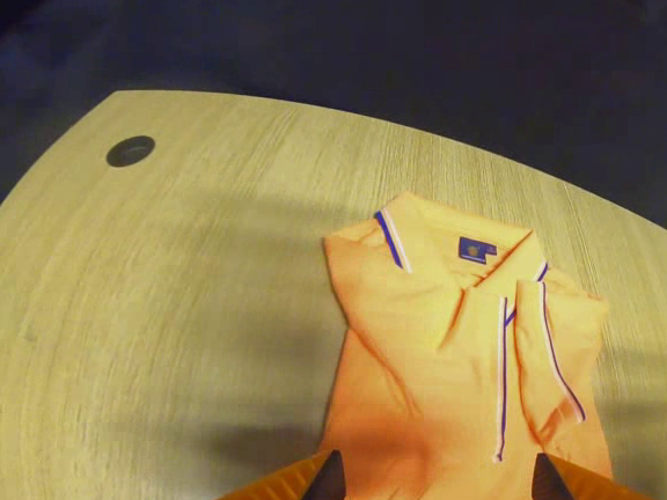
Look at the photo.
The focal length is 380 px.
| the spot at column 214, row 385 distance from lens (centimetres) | 23.2 |
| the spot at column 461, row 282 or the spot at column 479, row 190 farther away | spot at column 479, row 190 |
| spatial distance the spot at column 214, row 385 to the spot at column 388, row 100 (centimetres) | 40.8 |
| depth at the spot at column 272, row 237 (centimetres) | 32.6 |
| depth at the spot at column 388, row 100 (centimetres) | 44.0 |
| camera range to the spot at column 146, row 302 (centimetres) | 26.6 |
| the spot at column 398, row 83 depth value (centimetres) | 41.4 |
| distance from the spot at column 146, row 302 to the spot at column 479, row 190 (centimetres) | 37.4 |
